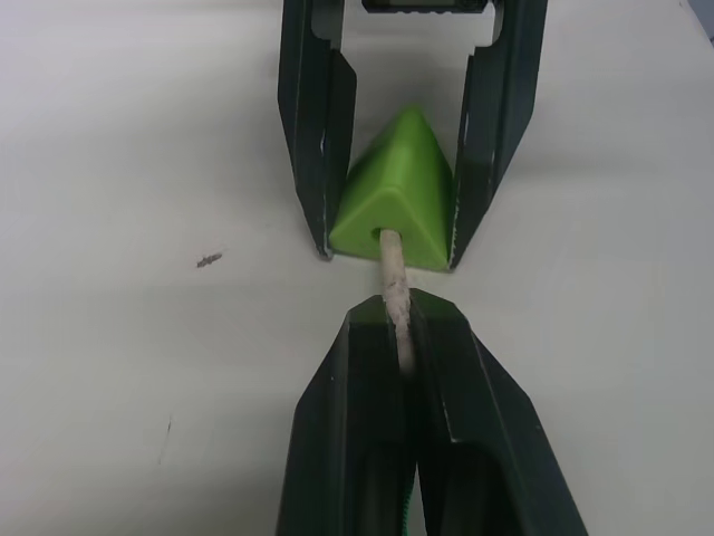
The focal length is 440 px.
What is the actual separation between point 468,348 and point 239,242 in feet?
0.252

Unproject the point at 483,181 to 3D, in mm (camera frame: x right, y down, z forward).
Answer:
(29, -20, 101)

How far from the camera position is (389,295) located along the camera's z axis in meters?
0.090

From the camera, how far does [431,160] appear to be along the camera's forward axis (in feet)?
0.382

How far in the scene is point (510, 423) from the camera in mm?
60

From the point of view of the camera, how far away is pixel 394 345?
0.072m

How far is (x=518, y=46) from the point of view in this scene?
9.5cm

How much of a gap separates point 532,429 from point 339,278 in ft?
0.214

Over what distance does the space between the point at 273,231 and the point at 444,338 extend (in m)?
0.069

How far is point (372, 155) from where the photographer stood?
11.8 centimetres

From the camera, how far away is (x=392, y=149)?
11.3 cm

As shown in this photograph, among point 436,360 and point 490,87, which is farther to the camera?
point 490,87

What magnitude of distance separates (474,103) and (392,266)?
0.040m

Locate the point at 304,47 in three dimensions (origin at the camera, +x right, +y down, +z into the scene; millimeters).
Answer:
(-12, -50, 100)

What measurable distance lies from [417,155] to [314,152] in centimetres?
2.8

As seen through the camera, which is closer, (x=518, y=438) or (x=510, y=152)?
(x=518, y=438)

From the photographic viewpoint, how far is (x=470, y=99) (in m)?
0.097

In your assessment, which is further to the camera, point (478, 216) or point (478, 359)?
point (478, 216)

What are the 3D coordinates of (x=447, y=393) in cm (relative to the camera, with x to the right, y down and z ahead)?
(1.3, 1.8, 6.1)

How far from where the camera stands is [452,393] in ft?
0.202
